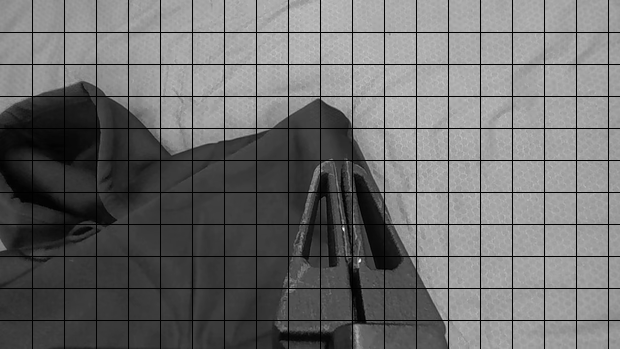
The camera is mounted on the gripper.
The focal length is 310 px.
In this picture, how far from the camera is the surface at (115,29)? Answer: Approximately 460 millimeters.
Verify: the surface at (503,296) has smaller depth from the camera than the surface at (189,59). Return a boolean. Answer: True
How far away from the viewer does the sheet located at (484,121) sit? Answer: Approximately 366 millimeters.
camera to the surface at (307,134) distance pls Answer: Approximately 325 millimeters.
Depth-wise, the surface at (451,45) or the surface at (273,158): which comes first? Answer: The surface at (273,158).
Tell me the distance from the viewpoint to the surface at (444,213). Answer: Approximately 354 millimeters.
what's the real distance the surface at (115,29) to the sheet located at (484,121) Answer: Approximately 532 millimeters.
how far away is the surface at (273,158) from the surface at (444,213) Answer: Approximately 204 millimeters.
